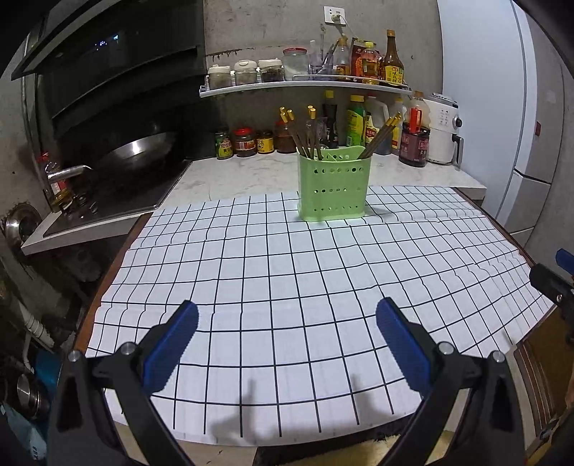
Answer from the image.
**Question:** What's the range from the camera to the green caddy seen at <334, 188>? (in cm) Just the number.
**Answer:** 40.1

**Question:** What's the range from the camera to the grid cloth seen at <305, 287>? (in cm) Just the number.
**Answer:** 31.2

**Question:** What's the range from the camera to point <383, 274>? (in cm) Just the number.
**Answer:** 31.9

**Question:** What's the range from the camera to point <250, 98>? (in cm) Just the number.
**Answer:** 72.9

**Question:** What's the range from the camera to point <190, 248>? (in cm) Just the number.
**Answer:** 38.8

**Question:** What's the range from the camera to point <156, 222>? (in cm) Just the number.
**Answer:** 47.7

